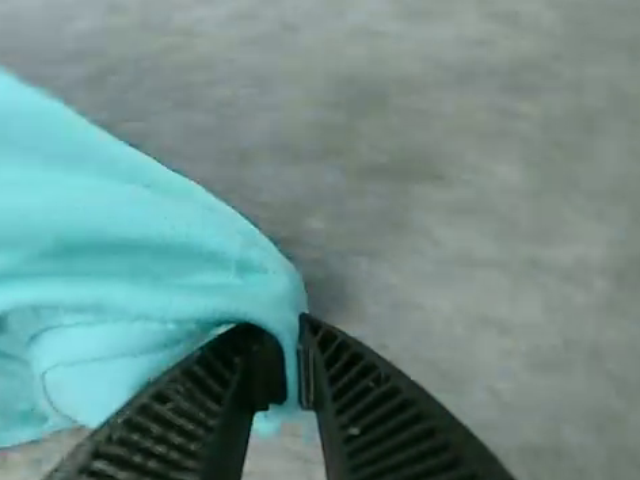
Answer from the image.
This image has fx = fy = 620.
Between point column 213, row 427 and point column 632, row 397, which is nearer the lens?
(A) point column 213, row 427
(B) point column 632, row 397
A
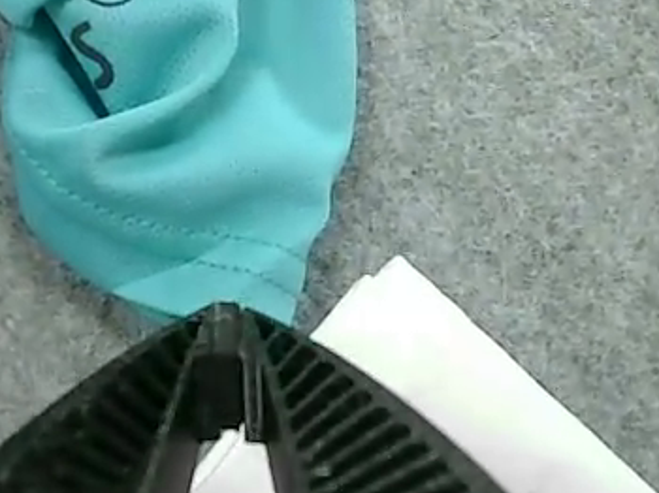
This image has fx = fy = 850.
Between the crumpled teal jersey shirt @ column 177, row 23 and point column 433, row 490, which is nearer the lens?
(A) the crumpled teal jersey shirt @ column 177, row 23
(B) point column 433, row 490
B
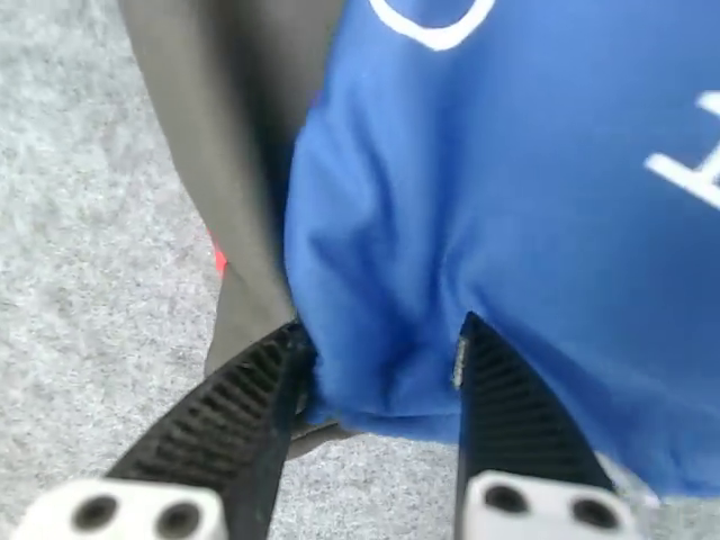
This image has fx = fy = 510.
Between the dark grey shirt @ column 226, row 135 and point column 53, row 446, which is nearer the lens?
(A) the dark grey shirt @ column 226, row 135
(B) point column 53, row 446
A
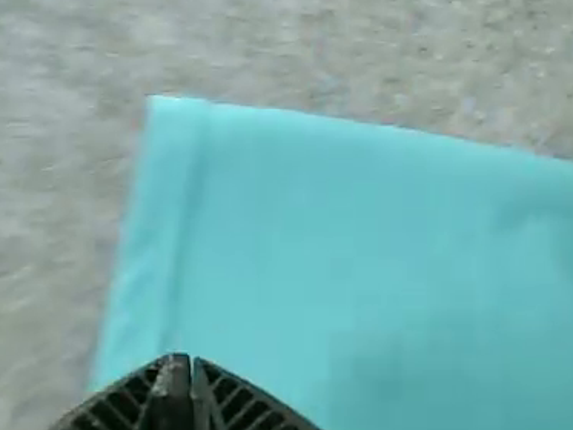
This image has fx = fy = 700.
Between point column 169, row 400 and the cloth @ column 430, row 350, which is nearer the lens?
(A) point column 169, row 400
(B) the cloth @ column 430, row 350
A
